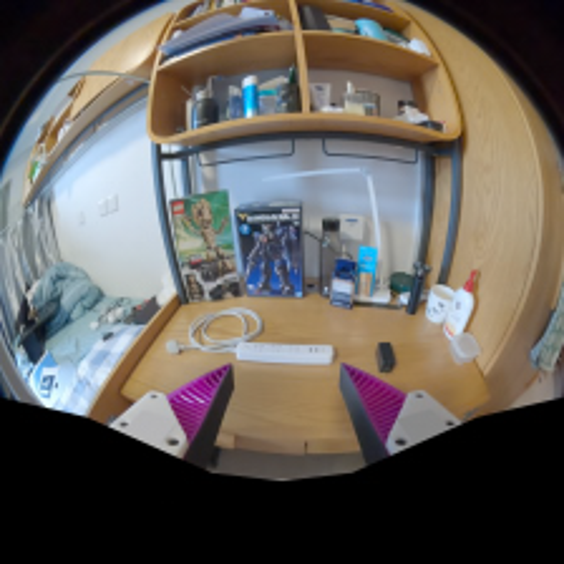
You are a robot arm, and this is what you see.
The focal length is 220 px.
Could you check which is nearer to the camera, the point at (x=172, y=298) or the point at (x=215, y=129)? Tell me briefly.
Closer: the point at (x=215, y=129)

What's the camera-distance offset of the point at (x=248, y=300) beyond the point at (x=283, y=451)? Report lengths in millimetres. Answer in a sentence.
The gap is 384 mm.

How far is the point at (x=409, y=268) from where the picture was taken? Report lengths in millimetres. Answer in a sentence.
That's 799 mm.

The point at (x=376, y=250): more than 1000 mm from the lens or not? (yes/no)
No.

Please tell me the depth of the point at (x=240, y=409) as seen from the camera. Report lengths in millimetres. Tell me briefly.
379 mm.

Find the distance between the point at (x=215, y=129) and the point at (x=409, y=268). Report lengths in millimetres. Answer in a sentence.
They're about 840 mm apart.

